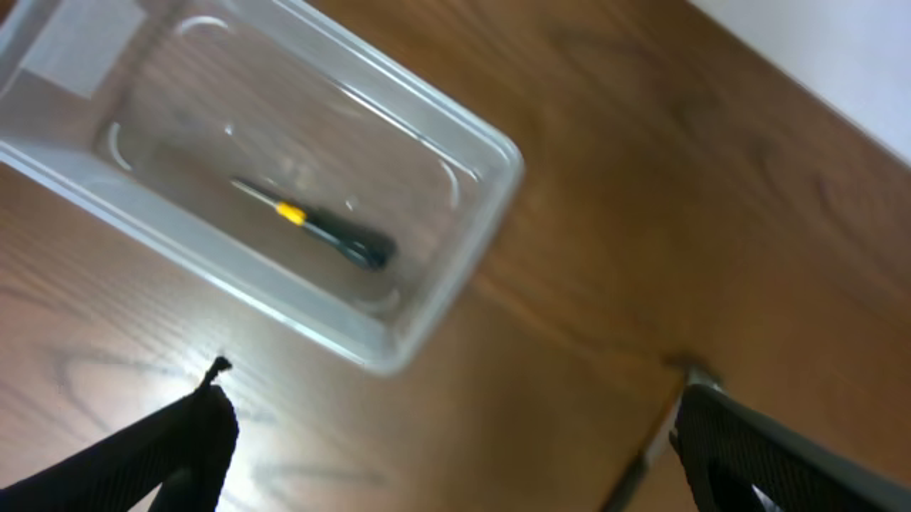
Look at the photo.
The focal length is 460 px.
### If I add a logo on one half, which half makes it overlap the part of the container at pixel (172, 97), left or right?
left

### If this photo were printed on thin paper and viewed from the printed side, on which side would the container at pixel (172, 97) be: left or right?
left

